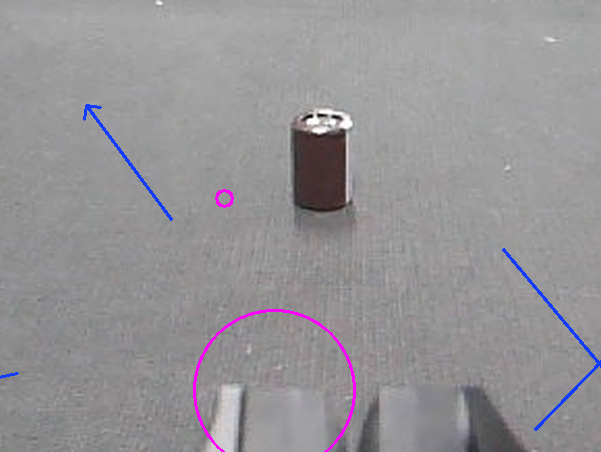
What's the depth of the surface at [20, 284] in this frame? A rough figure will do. 43 centimeters
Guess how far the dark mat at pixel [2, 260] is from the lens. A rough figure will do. 45 centimeters
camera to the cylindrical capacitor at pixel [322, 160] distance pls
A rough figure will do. 50 centimeters
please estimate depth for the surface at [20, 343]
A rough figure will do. 40 centimeters
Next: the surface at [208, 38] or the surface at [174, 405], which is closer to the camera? the surface at [174, 405]
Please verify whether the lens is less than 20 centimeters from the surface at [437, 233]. no
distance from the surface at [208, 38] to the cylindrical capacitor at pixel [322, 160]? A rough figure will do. 29 centimeters
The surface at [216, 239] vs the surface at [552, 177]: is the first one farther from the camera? no
